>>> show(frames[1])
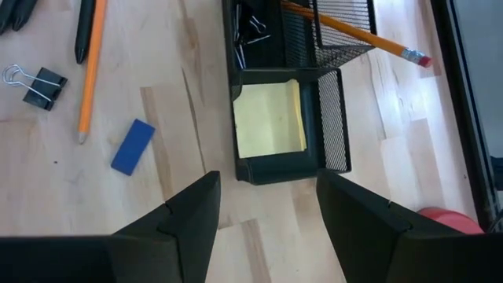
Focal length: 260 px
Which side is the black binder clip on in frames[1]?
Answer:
left
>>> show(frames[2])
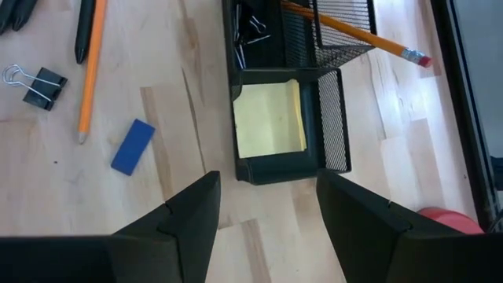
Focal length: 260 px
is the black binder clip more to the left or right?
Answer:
left
